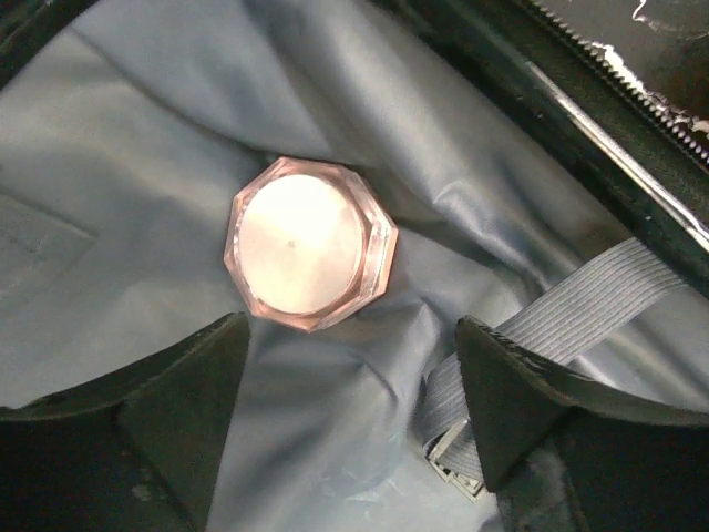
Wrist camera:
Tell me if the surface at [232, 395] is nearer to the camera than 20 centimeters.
Yes
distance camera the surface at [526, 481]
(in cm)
9.0 centimeters
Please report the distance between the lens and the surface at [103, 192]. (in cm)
13.9 centimeters
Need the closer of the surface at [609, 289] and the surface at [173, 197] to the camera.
The surface at [609, 289]
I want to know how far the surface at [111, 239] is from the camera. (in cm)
15.5 centimeters
